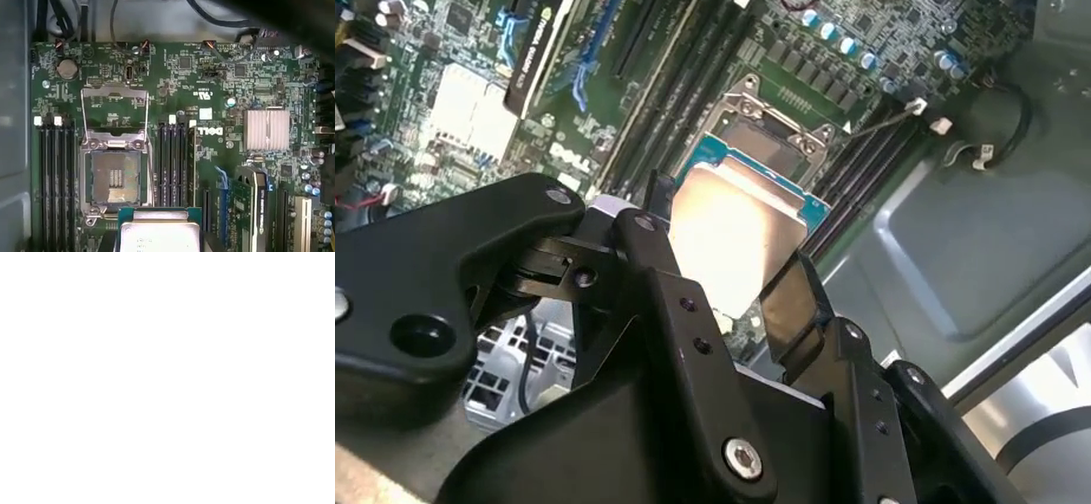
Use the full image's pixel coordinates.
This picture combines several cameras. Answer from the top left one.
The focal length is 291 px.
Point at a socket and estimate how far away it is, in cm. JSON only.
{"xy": [113, 177], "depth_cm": 30.5}
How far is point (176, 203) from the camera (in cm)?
30.6
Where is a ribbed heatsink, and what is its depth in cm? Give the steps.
Position in the image: (265, 129)
Endpoints: (246, 130), (289, 130)
Size in the image = 289 - 246 = 43 px
Actual size ≈ 4.5 cm
Distance from the camera = focal length · actual size / size in the image = 291 · 4.5 / 43 = 30.5 cm
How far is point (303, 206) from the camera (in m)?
0.295
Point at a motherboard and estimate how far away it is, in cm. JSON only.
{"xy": [224, 81], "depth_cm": 30.4}
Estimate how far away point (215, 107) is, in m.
0.305
